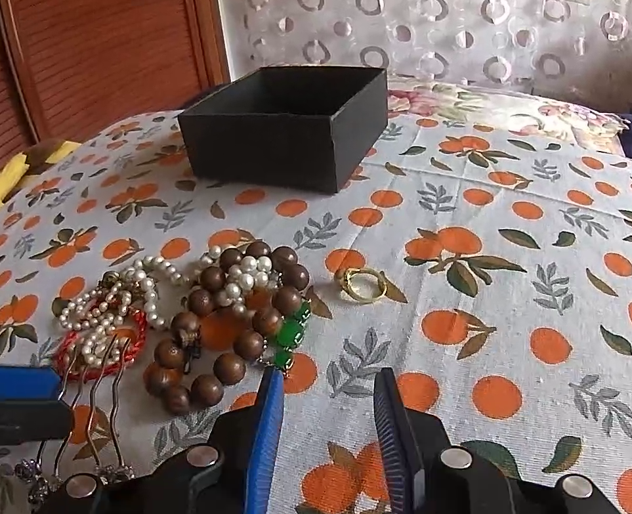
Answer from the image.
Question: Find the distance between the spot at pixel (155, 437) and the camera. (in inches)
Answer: Somewhere near 5.9 in.

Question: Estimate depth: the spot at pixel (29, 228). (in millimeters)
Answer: The camera is 306 mm from the spot at pixel (29, 228).

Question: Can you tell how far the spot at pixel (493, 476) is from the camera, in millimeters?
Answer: 67 mm, roughly.

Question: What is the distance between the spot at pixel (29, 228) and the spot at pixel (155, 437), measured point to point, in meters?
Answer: Looks like 0.273 m.

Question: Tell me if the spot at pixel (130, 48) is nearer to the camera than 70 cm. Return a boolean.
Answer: false

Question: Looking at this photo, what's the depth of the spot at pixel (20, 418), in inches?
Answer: That's 4.6 in.

